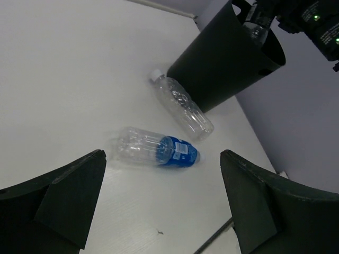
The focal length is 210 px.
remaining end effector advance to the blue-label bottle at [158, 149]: 15.3 cm.
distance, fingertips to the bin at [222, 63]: 36.7 cm.
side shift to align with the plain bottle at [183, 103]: Right 3.8 cm.
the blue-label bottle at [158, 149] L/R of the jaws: Left.
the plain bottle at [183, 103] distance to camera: 50.8 cm.
